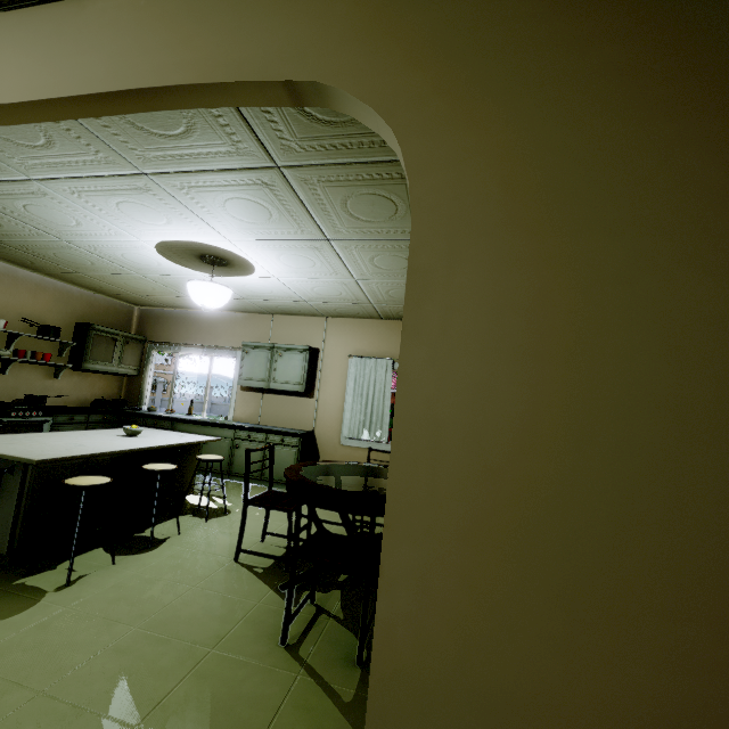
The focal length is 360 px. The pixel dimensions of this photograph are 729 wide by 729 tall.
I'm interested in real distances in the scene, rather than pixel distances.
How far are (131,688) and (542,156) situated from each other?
2627 mm

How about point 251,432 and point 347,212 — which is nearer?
point 347,212

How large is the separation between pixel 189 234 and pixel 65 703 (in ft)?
10.7

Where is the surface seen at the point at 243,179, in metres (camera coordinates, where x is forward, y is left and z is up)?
(2.45, 0.81, 1.24)

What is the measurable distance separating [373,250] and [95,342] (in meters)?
5.68

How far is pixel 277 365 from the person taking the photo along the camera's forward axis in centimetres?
598

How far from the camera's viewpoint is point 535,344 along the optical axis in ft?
2.86

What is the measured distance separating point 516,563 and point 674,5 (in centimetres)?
141

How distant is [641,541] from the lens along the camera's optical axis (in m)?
0.78

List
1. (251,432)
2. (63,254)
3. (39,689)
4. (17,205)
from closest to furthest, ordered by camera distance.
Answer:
(39,689) → (17,205) → (63,254) → (251,432)

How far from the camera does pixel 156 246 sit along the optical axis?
3816 mm

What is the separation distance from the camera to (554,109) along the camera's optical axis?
93 centimetres

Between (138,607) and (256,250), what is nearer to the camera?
(138,607)

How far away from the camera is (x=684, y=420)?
789 millimetres

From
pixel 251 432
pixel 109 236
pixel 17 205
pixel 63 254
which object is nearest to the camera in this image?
pixel 17 205

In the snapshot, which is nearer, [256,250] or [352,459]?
[256,250]

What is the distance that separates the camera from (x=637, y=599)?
2.51 ft

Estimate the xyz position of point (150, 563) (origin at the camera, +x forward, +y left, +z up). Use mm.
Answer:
(2838, 1663, -1548)

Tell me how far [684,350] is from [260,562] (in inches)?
126

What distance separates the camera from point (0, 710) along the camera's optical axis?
150cm

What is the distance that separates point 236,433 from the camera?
5.76m

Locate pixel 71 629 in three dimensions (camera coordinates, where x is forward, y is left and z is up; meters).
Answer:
(2.01, 1.62, -1.46)

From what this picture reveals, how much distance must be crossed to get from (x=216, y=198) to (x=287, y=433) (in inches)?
143
